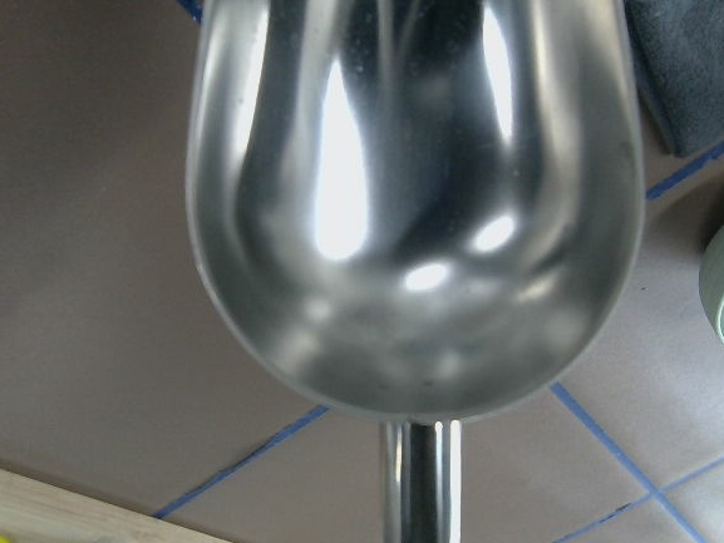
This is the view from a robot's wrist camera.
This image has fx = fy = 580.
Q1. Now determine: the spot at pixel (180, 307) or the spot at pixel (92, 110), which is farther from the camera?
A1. The spot at pixel (180, 307) is deeper.

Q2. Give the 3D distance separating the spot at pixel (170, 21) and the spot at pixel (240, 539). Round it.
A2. They're about 0.47 m apart.

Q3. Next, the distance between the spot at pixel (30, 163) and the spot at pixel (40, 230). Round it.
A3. Estimated: 0.04 m.

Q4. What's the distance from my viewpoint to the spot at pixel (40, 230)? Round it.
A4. It's about 0.32 m away.

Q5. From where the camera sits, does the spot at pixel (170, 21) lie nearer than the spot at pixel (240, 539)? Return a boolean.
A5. True

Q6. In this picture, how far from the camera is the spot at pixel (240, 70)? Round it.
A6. The spot at pixel (240, 70) sits about 0.14 m away.

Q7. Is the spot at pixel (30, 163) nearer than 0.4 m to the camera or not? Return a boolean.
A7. True

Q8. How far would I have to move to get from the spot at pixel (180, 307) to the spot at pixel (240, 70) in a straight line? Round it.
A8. That's roughly 0.26 m.

